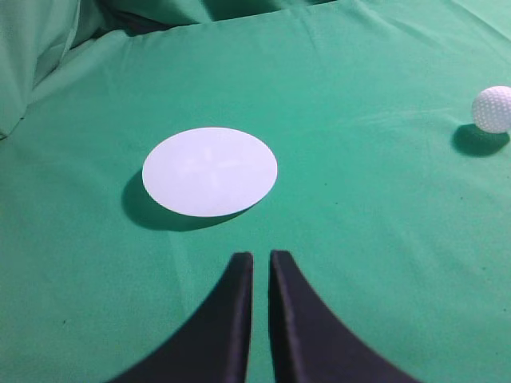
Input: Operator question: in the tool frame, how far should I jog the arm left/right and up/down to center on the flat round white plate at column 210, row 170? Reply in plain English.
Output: Shift 4.4 cm left and 4.7 cm down.
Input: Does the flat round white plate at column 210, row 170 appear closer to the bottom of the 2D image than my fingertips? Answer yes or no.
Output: No.
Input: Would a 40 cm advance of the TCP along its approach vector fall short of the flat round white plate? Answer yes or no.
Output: no
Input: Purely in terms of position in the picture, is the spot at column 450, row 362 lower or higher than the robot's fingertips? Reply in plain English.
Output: The spot at column 450, row 362 is lower in the picture.
